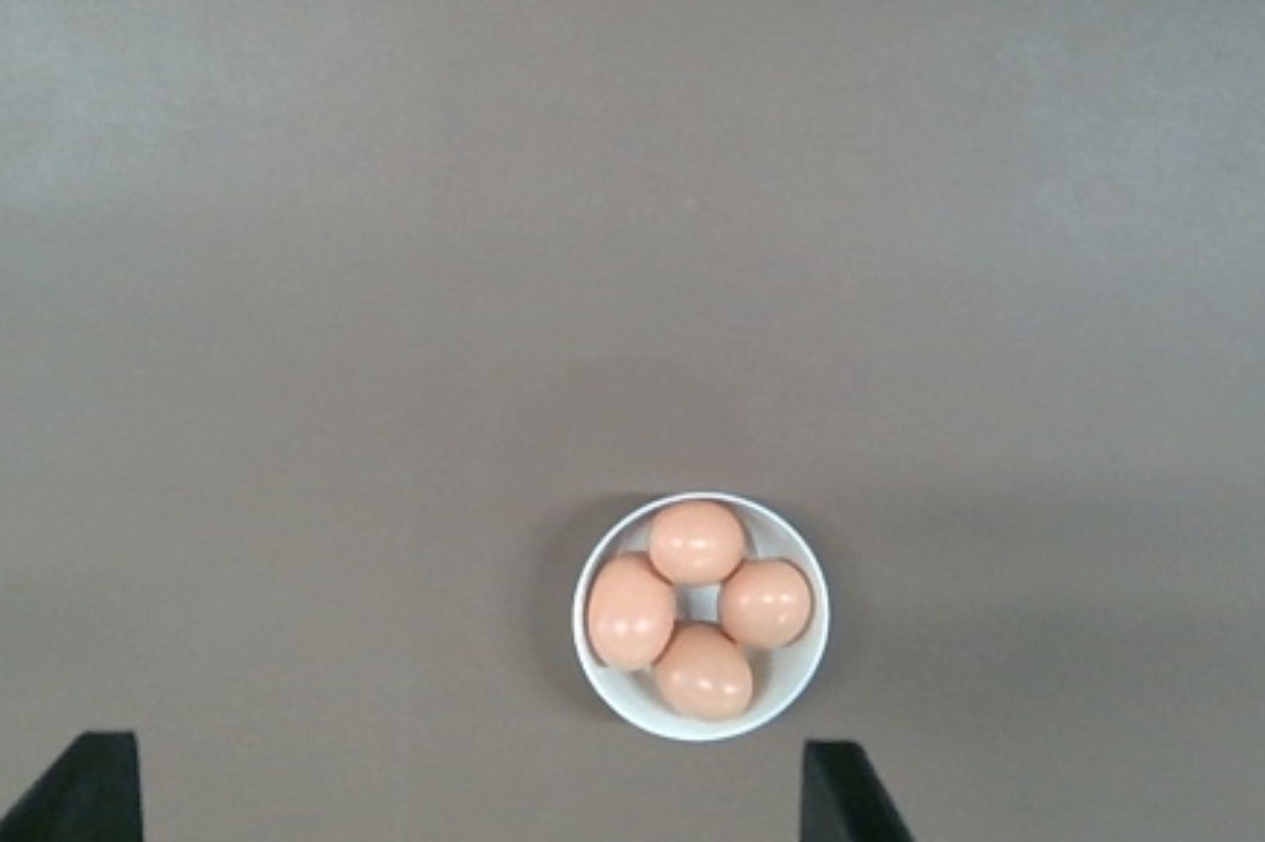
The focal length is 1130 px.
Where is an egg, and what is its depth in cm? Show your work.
Pixel: (706, 683)
Edges: (672, 644), (740, 712)
Span in pixels = √((740 − 672)² + (712 − 644)²) = 96 px
Physical span ≈ 4.3 cm
Depth = focal length × physical span / span in pixels = 1130 × 4.3 / 96 = 50.6 cm
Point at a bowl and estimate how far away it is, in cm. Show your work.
Pixel: (785, 671)
Edges: (572, 617), (829, 617)
Span in pixels = 829 − 572 = 257 px
Physical span ≈ 12.0 cm
Depth = focal length × physical span / span in pixels = 1130 × 12.0 / 257 = 52.8 cm
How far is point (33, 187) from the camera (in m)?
0.542
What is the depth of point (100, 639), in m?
0.567
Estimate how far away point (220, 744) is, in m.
0.573
